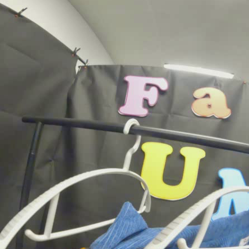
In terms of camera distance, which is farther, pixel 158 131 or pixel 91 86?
pixel 91 86

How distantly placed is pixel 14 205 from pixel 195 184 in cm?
99.0

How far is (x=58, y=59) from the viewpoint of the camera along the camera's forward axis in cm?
119.0

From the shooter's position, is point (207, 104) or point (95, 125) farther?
point (207, 104)

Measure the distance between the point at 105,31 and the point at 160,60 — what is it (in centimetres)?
109.5

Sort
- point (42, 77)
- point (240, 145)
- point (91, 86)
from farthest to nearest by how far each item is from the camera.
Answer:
1. point (91, 86)
2. point (42, 77)
3. point (240, 145)

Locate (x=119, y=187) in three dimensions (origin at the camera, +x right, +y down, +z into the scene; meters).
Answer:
(-0.018, 0.390, 0.935)

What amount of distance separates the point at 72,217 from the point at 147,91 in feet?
3.399

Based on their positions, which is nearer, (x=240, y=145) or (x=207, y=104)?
(x=240, y=145)

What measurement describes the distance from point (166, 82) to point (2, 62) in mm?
995

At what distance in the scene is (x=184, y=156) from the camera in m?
0.928

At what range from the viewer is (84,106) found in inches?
49.07

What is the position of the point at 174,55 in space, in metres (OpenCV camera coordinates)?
(0.875, -1.327, 2.715)

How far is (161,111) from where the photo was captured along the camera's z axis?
110.1 centimetres

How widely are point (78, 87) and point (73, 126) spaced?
3.507 feet

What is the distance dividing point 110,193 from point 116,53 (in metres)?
2.777

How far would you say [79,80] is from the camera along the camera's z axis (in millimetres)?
1357

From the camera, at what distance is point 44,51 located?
3.413 ft

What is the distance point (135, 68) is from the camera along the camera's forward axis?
1.297 metres

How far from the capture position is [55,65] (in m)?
1.161

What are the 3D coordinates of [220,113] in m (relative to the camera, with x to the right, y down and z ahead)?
(0.590, -0.106, 0.984)

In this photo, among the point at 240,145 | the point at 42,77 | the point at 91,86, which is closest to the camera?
the point at 240,145

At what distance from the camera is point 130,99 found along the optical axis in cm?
119.1
